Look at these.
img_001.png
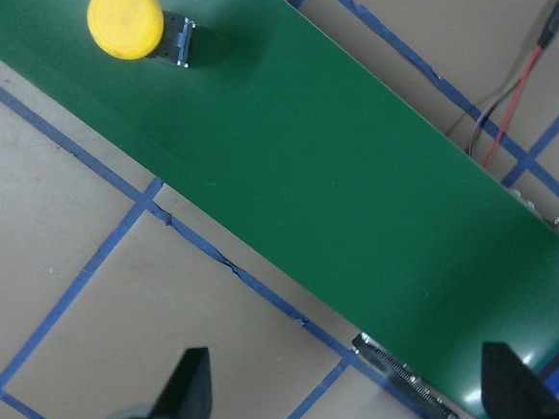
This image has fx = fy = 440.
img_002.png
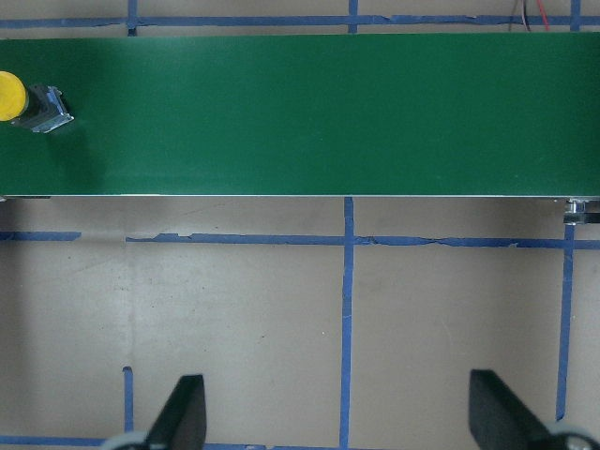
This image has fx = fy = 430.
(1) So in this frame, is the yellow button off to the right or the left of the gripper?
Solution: left
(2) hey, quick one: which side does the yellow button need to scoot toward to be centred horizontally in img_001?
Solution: right
